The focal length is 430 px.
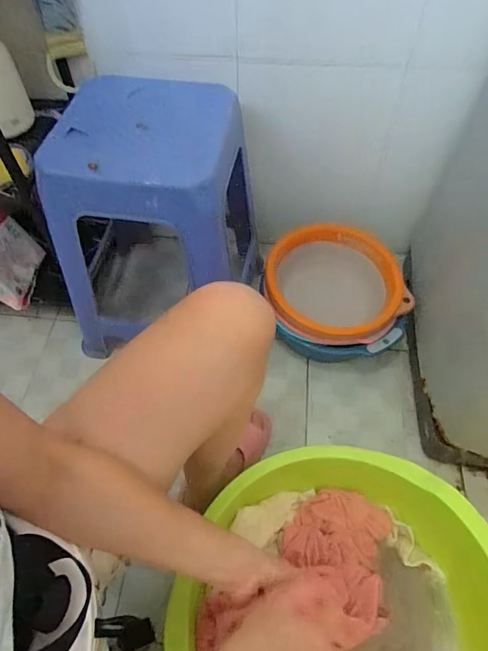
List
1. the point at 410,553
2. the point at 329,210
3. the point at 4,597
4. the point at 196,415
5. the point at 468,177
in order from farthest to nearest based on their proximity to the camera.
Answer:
the point at 329,210 > the point at 468,177 > the point at 410,553 > the point at 196,415 > the point at 4,597

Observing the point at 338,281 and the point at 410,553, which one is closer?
the point at 410,553

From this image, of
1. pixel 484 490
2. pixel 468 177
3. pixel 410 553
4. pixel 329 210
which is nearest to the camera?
pixel 410 553

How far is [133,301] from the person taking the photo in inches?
40.20

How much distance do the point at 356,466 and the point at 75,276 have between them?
1.842 feet

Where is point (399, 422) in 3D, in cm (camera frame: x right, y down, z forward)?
(32.5, 20.4, 89.3)

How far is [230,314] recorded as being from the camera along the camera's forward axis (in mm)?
425

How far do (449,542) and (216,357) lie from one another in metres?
0.522

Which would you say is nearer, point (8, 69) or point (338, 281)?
point (8, 69)

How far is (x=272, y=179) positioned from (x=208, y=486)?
73.4 cm

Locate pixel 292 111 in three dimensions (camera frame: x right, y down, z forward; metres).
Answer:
(0.096, -0.424, 0.887)

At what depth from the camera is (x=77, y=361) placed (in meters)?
0.938

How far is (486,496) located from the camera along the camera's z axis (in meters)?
0.813

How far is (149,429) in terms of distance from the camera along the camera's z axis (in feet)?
1.429

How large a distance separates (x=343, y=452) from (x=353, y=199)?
2.200 feet

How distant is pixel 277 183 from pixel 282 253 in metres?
0.193

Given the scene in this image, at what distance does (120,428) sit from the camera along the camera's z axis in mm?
436

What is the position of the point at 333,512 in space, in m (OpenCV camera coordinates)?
(0.146, 0.307, 0.689)

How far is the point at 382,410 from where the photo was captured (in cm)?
89.8

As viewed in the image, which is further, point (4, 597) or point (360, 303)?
point (360, 303)

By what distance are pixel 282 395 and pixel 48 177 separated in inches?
22.38

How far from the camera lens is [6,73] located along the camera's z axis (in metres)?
0.680

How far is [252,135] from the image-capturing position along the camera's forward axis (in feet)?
3.136
